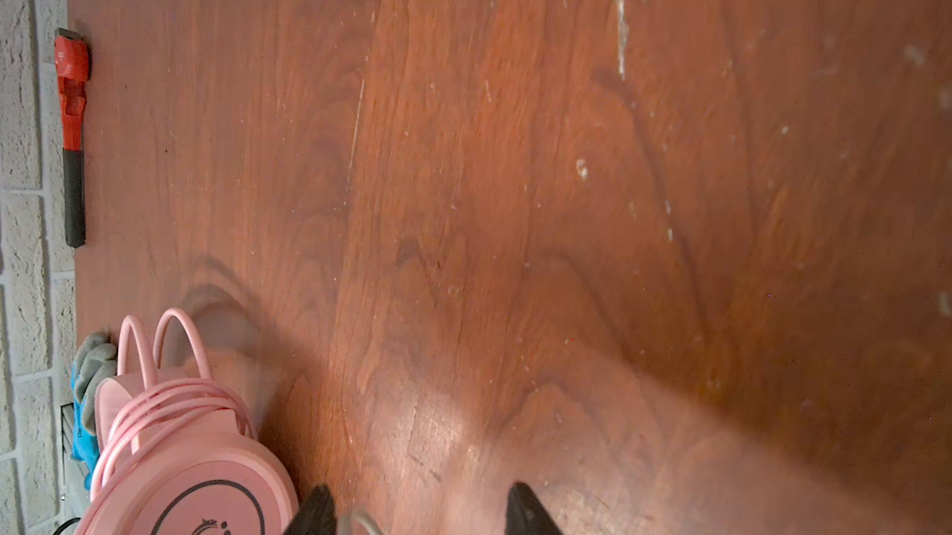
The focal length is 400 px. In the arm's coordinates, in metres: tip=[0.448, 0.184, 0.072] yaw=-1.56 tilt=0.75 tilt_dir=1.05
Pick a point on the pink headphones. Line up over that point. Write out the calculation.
Pink headphones: at (183, 522)
Spot straight below the gripper: (520, 414)
Gap right in the picture ≈ -0.140 m
Gap up in the picture ≈ -0.067 m
Picture right, in the arm's axes = (cos(yaw), sin(yaw)) = (cos(-1.56), sin(-1.56)) = (0.011, -1.000)
Picture up, in the arm's axes = (-sin(yaw), cos(yaw)) = (1.000, 0.011)
Move = gap right × picture right + gap up × picture up = -0.140 × (0.011, -1.000) + (-0.067) × (1.000, 0.011) = (-0.069, 0.139) m
Target = tip + move = (0.448, 0.184) + (-0.069, 0.139) = (0.379, 0.323) m
Distance to move = √((-0.069)² + 0.139²) = 0.155 m
Already lined up (within 0.02 m)? 0.155 ≥ 0.02, so no
